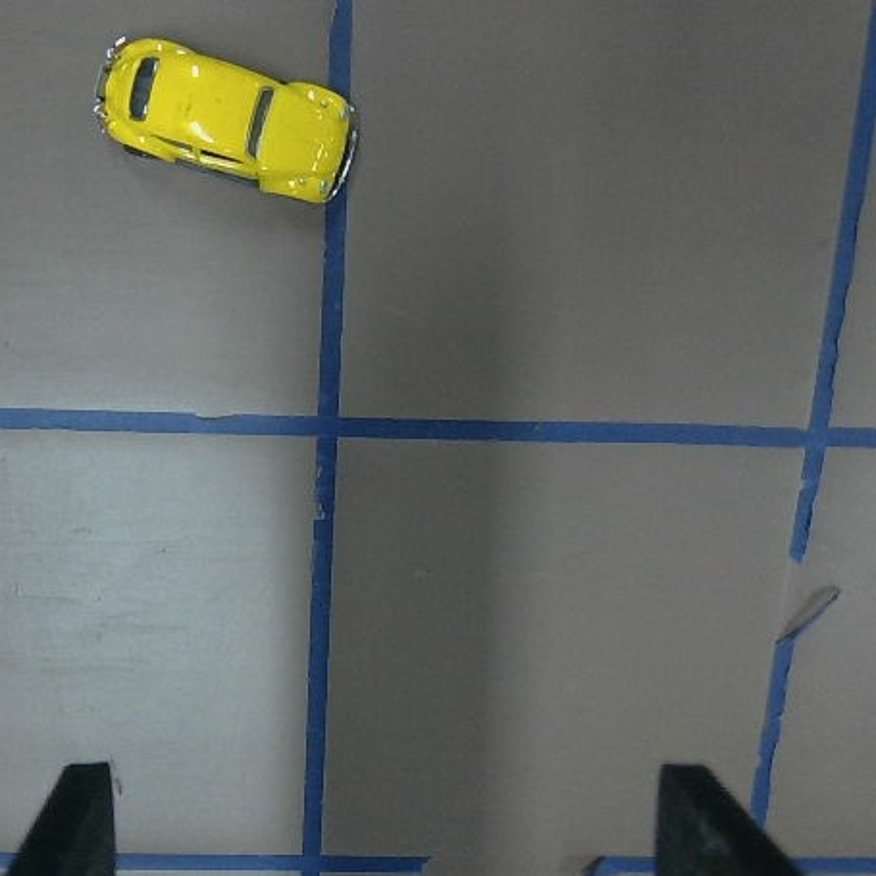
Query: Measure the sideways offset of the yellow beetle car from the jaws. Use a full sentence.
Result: The lateral move that lines the hand up with the yellow beetle car is 2.8 inches to the left.
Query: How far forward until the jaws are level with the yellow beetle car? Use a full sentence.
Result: The along-axis distance from the fingertips to the yellow beetle car works out to 9.5 inches.
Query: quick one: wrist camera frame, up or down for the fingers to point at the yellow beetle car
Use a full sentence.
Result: Aiming the end effector at the yellow beetle car requires, in the camera image, a move up.
